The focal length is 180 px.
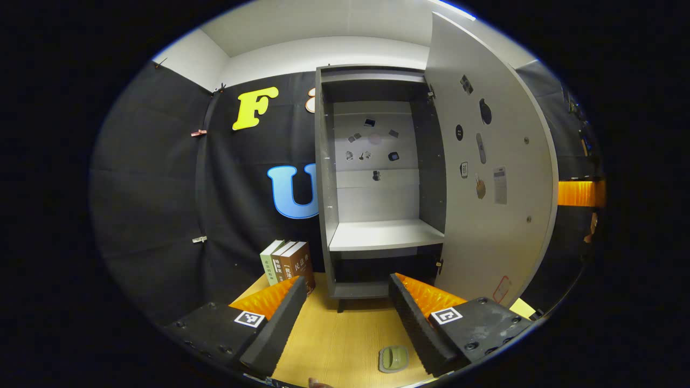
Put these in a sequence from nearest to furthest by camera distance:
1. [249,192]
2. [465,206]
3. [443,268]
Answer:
[465,206]
[443,268]
[249,192]

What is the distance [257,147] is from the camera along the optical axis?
82.4 cm

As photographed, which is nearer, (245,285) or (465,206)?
(465,206)

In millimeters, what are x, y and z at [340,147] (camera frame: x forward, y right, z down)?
(712, -10, -236)

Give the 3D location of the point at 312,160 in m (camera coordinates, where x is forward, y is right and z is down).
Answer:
(0.883, -0.160, -0.213)

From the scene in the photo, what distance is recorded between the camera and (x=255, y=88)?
2.586 feet

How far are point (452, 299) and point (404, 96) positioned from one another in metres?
0.777

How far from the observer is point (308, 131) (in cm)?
86.8

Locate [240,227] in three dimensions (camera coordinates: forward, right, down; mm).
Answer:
(827, -572, 195)

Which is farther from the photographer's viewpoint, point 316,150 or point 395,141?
point 395,141

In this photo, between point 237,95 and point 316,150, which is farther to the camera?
point 237,95

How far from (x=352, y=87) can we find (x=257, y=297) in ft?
2.190

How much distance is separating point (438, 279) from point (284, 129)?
3.424 feet

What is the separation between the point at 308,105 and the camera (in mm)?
854

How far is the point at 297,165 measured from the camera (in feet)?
2.854

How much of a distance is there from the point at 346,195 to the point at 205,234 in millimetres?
888

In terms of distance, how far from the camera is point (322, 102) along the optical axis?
0.445 metres

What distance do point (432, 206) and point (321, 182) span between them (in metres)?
0.412

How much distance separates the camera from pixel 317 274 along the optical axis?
0.806m

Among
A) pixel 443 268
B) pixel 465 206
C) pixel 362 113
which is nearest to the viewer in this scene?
pixel 465 206

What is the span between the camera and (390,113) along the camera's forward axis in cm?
68.3

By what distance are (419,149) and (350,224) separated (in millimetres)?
465

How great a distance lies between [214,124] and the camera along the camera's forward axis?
2.477 feet
